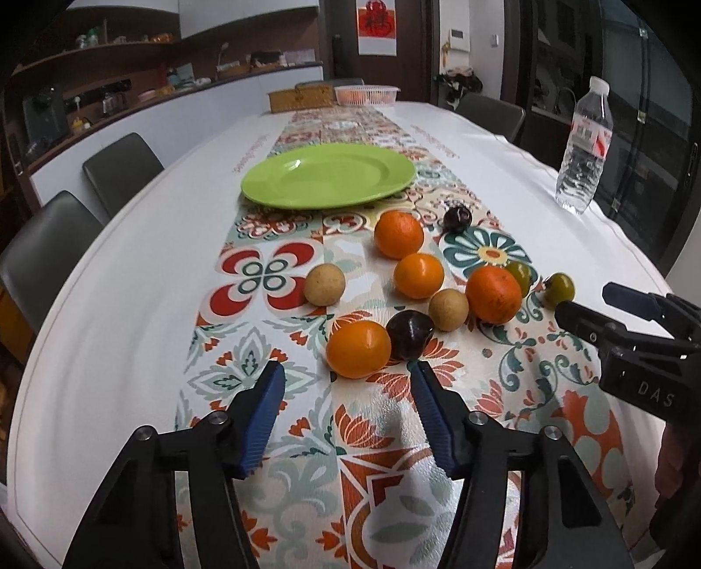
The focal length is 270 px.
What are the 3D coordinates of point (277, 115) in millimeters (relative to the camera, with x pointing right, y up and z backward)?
(-262, 687, -822)

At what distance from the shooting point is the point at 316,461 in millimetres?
116

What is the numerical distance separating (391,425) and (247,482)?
0.268 ft

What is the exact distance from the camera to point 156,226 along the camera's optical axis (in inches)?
11.47

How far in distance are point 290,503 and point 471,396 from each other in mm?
113

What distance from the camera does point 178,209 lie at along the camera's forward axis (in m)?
0.317

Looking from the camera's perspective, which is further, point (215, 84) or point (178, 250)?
point (215, 84)

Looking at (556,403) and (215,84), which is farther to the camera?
(215,84)

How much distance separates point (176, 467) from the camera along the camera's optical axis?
2.32 inches

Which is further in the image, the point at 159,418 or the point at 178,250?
the point at 178,250

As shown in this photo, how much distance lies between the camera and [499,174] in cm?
35.7

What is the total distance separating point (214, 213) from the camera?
0.959 ft

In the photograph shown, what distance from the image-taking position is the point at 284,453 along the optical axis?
0.390 ft

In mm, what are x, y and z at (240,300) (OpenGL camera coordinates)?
(-80, -2, -192)

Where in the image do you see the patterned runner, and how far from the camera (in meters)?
(302, 442), 0.123 meters

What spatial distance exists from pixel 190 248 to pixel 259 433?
0.232 metres

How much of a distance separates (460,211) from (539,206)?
18.0cm

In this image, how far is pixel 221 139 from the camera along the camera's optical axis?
628mm

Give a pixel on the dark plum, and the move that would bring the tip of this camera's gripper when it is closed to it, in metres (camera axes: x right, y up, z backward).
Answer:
[410,335], offset (0.034, 0.014, -0.012)
